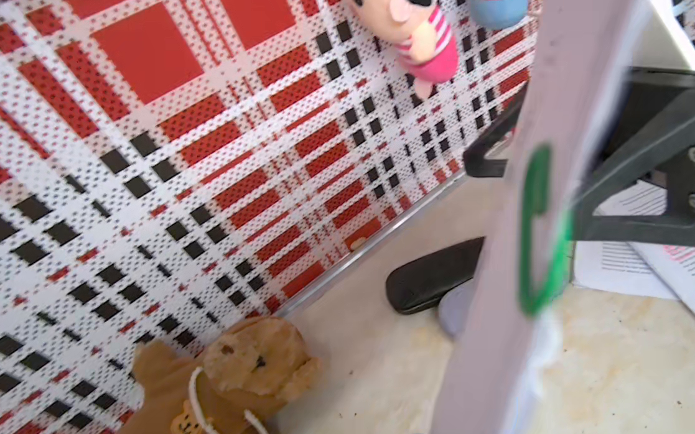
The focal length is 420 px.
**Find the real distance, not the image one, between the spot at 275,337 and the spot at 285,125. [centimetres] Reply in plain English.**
The 3D distance between the spot at 275,337 and the spot at 285,125 comes to 24.6 centimetres.

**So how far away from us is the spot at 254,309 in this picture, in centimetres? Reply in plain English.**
From where the picture was taken, the spot at 254,309 is about 67.1 centimetres away.

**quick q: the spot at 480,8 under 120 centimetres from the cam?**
Yep.

